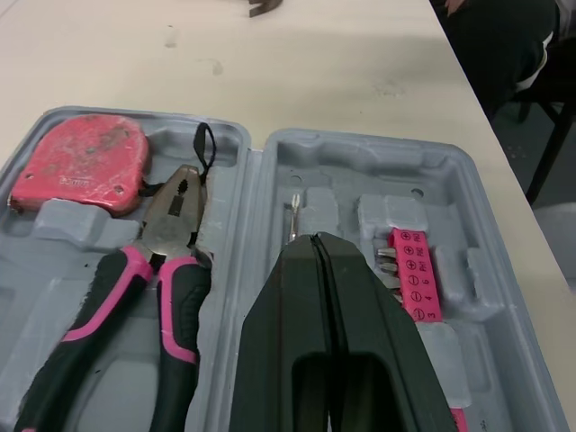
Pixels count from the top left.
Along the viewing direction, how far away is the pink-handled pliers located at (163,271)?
0.151 meters
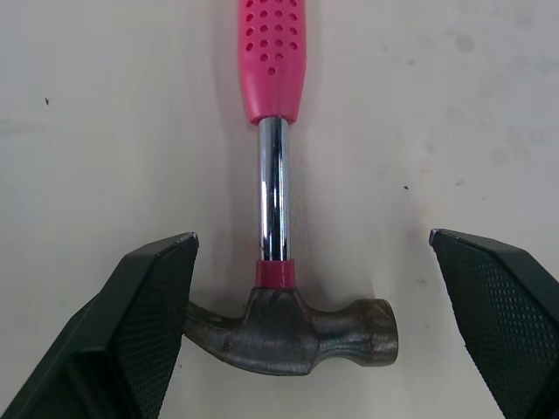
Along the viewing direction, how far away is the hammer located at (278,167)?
0.107 meters
